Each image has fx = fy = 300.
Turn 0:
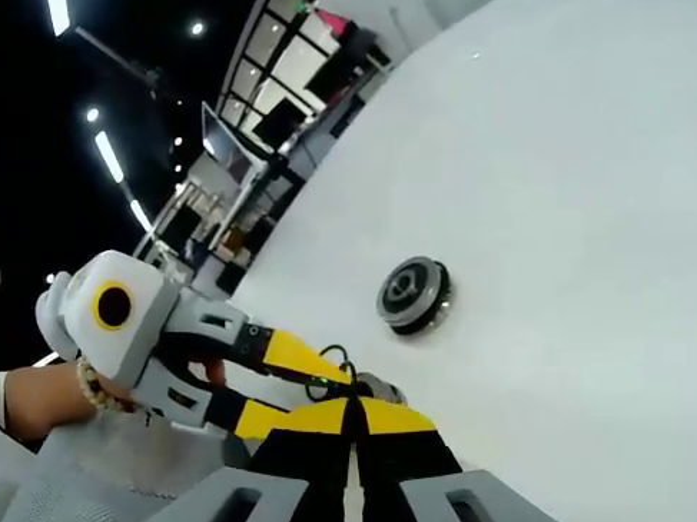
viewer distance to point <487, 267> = 14.8 cm
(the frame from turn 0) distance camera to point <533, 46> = 24.4 cm
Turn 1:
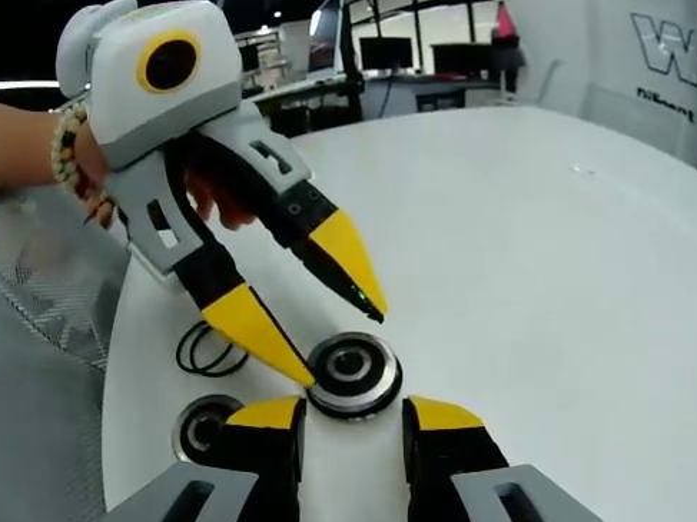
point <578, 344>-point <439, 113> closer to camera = point <578, 344>
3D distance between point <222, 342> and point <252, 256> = 9.1 cm
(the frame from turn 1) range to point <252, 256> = 24.3 cm
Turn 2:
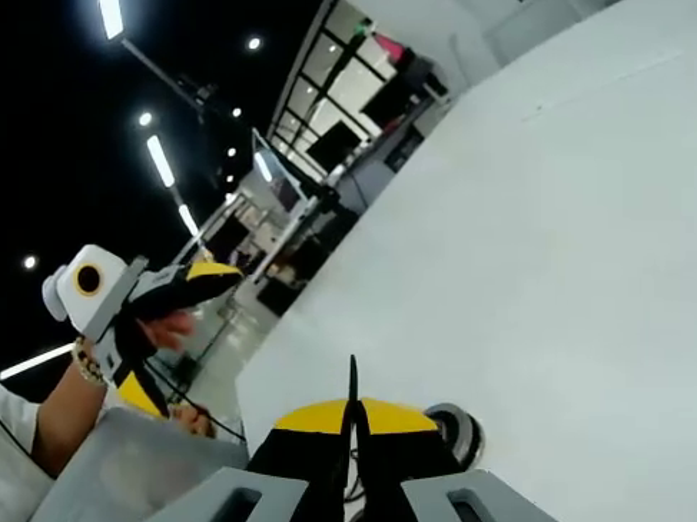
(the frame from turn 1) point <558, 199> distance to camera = 26.8 cm
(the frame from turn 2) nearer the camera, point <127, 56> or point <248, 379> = point <248, 379>
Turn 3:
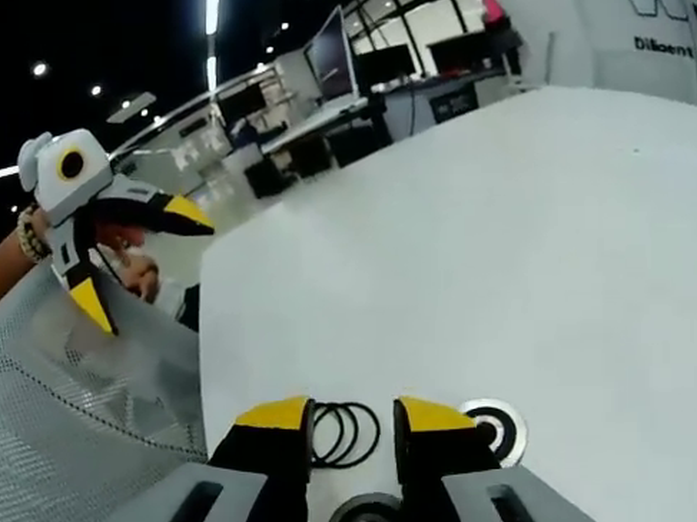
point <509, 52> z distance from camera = 161.0 cm
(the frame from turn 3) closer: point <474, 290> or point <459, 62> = point <474, 290>
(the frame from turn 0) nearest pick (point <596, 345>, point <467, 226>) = point <596, 345>
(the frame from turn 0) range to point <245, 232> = 364.2 cm
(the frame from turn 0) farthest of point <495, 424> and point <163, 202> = point <163, 202>
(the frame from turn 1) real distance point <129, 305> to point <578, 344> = 32.6 cm
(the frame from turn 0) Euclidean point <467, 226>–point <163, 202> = 526.1 cm
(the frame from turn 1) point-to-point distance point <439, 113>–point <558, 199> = 52.6 cm
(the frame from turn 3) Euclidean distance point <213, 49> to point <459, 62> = 320.7 cm
